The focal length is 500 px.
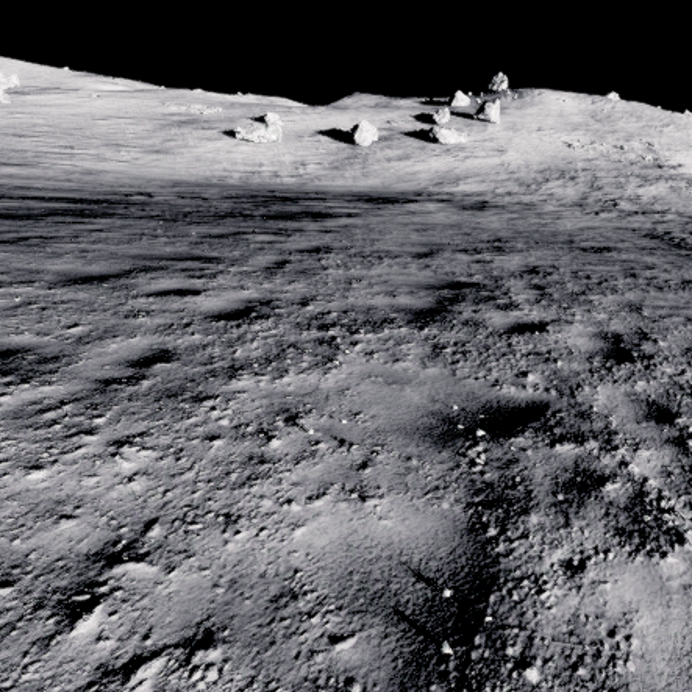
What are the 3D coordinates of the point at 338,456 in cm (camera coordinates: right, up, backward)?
(-3, -66, -315)

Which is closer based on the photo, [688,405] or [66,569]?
[66,569]

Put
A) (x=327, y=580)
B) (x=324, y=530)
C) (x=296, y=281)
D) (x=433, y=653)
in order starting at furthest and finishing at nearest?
(x=296, y=281), (x=324, y=530), (x=327, y=580), (x=433, y=653)

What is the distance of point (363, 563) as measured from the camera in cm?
242

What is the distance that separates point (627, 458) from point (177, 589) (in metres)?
2.75

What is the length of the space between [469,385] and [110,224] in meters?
9.11

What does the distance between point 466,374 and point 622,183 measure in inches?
1435

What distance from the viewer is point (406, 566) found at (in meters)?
2.41

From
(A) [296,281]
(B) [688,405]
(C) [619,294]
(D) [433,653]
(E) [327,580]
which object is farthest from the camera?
(C) [619,294]

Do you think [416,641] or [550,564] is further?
[550,564]

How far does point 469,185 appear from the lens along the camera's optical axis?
32.4 m

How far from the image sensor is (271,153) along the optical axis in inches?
1530

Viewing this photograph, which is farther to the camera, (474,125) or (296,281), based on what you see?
(474,125)

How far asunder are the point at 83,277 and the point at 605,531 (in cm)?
619

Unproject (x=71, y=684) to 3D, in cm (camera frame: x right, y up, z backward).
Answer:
(-91, -113, -193)

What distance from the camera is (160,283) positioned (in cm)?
641

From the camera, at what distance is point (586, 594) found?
2.28 meters

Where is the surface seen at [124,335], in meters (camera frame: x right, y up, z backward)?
(-1.96, 0.13, -4.73)

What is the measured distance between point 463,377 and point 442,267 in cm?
472

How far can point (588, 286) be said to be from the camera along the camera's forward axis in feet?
26.3

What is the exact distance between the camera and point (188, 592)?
2.27 meters

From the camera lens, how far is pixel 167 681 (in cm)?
194

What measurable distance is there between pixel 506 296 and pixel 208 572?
19.0 ft
